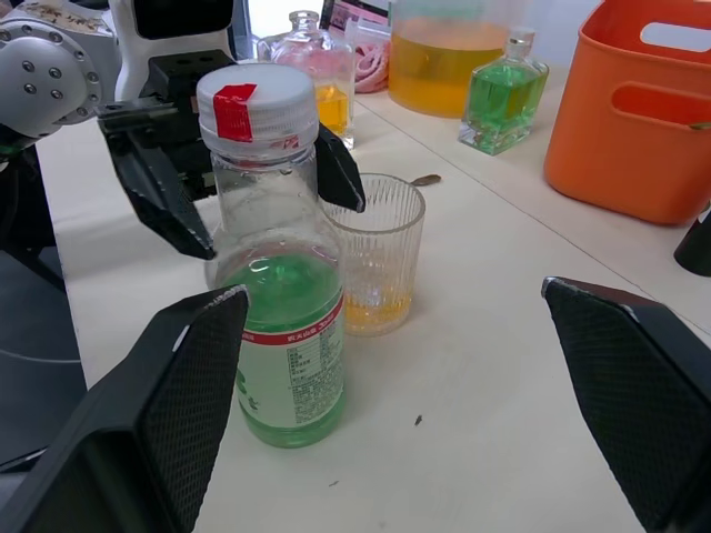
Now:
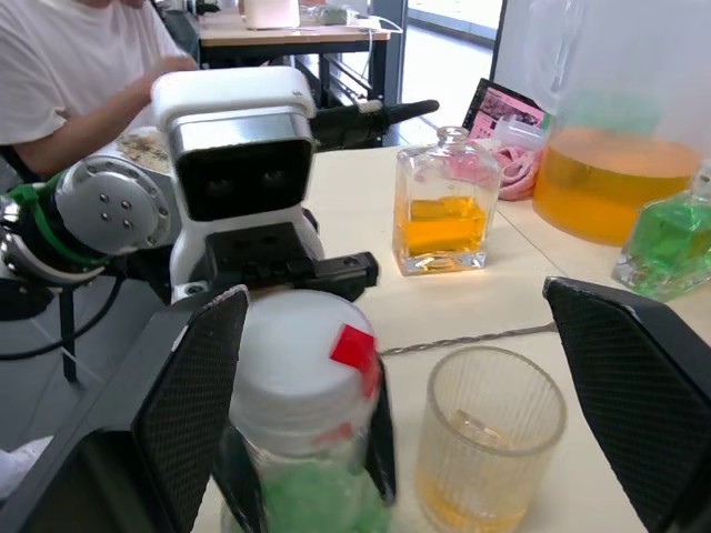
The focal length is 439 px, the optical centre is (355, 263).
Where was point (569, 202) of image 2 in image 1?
[417, 85]
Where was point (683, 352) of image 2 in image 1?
on the gripper
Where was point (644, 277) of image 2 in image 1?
[483, 136]
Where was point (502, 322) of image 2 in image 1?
hidden
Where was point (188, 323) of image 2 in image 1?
on the gripper
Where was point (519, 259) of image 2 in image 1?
[382, 138]
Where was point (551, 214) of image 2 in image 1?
[404, 99]
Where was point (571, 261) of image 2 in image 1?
[425, 135]
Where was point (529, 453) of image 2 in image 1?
[402, 236]
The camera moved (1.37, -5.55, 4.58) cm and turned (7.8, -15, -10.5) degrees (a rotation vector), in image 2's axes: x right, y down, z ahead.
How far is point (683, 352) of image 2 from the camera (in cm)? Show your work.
Same point in image 1: it moves with the camera, so can't triangulate
Estimated depth ≈ 6.4 cm
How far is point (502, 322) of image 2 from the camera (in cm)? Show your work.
Same point in image 1: hidden, so can't triangulate
Estimated depth ≈ 39.3 cm
